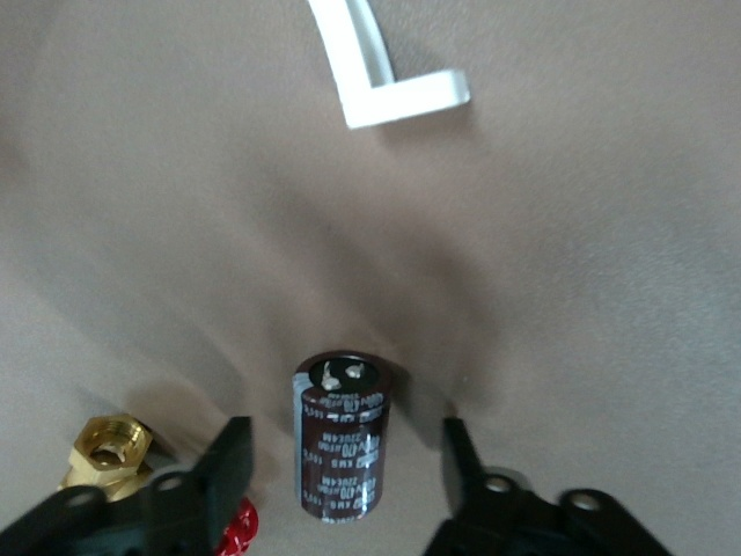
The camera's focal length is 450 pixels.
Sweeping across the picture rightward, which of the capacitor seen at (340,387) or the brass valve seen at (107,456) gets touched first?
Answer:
the brass valve
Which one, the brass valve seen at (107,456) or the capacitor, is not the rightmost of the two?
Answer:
the brass valve
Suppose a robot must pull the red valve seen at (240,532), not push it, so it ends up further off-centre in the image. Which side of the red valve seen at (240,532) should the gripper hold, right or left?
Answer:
left
